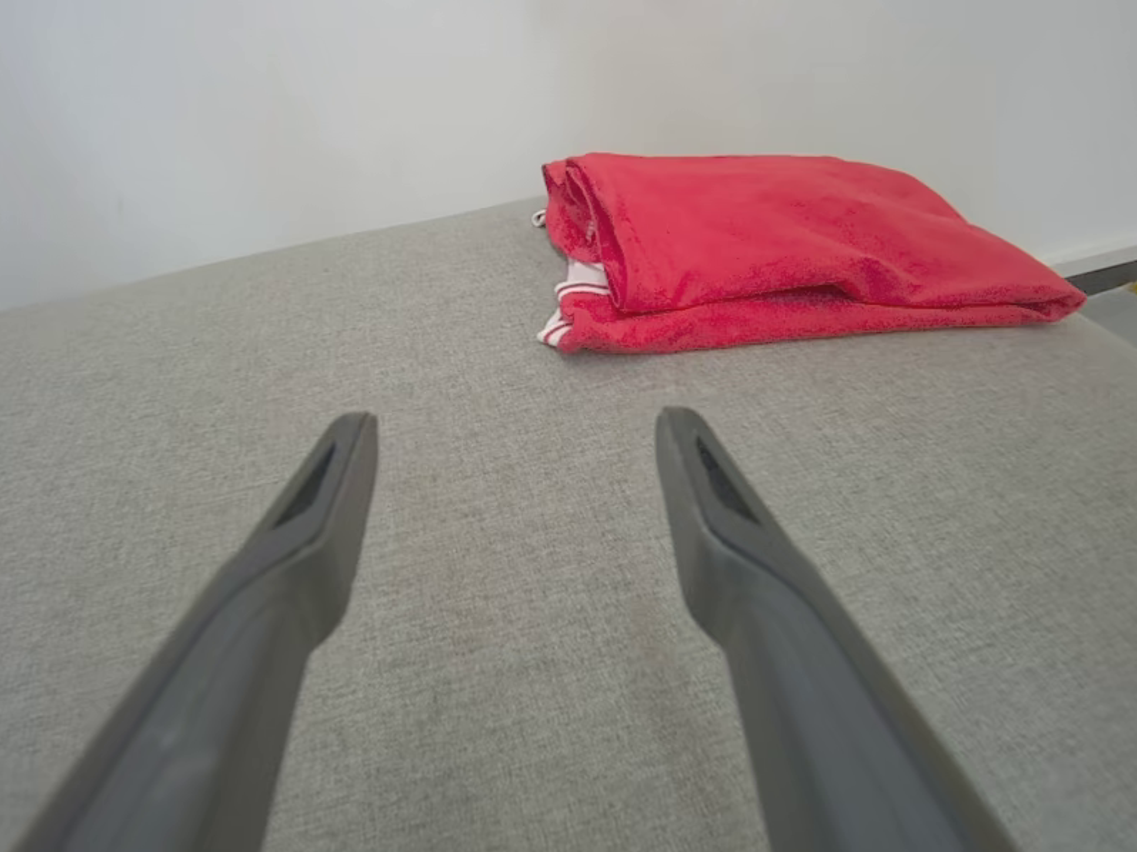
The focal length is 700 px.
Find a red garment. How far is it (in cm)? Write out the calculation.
Pixel: (751, 250)
Edges: (564, 252), (1025, 252)
Span in the image = 1025 - 564 = 461 px
Real span ≈ 20.2 cm
Depth = focal length × real span / span in the image = 700 × 20.2 / 461 = 30.7 cm
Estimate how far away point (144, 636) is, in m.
0.195
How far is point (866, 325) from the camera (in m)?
0.277
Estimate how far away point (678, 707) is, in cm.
17.0
